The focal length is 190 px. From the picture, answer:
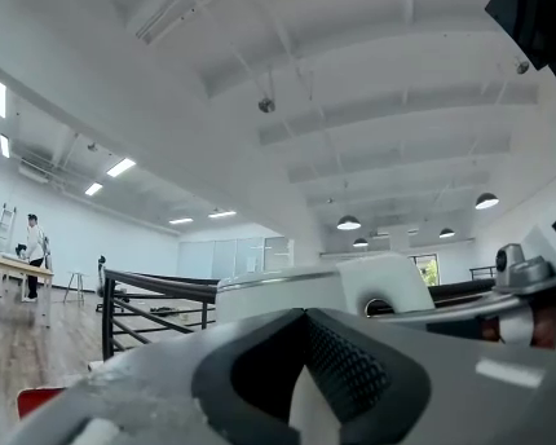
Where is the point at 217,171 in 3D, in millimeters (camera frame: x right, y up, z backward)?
(-882, 732, -2723)

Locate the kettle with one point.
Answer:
[269, 289]

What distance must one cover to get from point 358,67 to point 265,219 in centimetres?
298.1

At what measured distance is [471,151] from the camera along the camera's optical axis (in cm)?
278.8

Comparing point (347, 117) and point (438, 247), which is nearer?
point (347, 117)

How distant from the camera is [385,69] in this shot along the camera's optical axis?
1.882 m

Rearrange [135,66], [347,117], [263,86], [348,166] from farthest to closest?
[348,166], [347,117], [263,86], [135,66]

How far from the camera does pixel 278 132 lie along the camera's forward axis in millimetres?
3357

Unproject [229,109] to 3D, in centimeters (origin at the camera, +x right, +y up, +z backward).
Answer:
(-80.4, 178.9, -277.8)

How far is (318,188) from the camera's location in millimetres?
4978

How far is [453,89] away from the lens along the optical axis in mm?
1872

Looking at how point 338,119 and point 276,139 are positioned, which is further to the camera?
point 276,139

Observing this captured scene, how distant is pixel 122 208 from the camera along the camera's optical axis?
4724 millimetres

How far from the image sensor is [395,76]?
1958mm

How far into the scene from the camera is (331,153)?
371.3 cm

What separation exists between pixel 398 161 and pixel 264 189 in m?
2.877

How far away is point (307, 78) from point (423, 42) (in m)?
1.587

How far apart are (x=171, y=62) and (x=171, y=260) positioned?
19.453 feet
